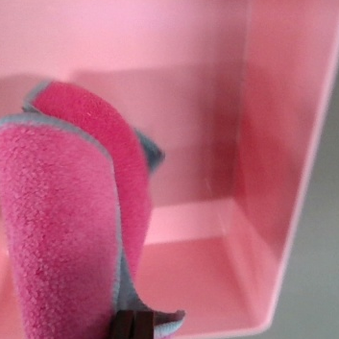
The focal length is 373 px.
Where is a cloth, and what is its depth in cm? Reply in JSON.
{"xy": [63, 235], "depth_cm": 17.1}
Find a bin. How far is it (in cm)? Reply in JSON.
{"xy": [303, 111], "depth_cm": 19.6}
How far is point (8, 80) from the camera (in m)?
0.250
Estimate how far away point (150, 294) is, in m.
0.327
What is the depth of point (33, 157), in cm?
17.8
